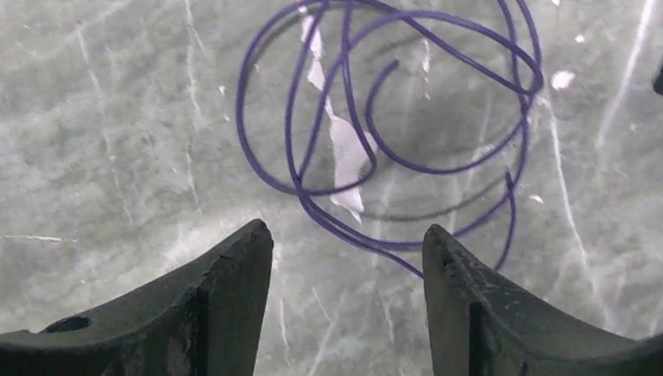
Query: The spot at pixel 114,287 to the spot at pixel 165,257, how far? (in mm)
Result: 21 mm
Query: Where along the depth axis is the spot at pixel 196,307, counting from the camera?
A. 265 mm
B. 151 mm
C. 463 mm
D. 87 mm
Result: D
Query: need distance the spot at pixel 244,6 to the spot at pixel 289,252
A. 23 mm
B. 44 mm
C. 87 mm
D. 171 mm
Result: C
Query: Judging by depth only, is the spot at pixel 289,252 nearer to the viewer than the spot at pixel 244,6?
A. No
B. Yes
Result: A
